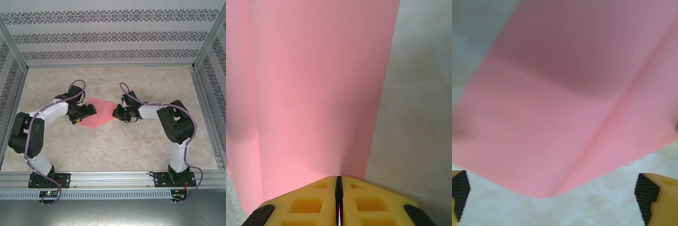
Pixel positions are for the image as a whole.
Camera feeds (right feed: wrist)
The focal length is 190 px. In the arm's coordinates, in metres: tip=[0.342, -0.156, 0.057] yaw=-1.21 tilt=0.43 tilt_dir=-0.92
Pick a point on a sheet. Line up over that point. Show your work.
Sheet: pixel (544, 139)
Where the gripper would land: (527, 143)
Offset right in the image ≈ 0.012 m
Offset up in the image ≈ 0.001 m
Image right, in the arm's axes = (cos(yaw), sin(yaw)) = (cos(-1.21), sin(-1.21)) = (0.353, -0.936)
Image up, in the arm's axes = (-sin(yaw), cos(yaw)) = (0.936, 0.353)
Move = offset right × image right + offset up × image up = 0.012 × (0.353, -0.936) + 0.001 × (0.936, 0.353) = (0.005, -0.011) m
Goal = tip + move = (0.342, -0.156) + (0.005, -0.011) = (0.347, -0.167) m
Length of the move = √(0.005² + (-0.011)²) = 0.012 m
Already lined up (within 0.02 m)? 0.012 < 0.02, so yes
